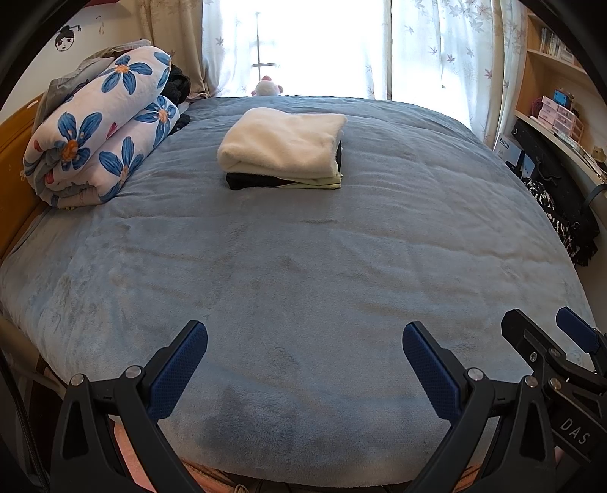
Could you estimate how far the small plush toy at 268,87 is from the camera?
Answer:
Looks like 110.3 cm.
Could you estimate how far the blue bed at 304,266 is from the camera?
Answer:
Looks like 36.6 cm.
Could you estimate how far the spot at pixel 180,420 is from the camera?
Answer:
Looks like 20.0 cm.
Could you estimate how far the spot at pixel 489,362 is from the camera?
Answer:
Looks like 23.9 cm.
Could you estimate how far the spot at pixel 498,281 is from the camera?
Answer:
Looks like 33.7 cm.
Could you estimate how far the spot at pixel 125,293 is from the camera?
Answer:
Looks like 31.2 cm.
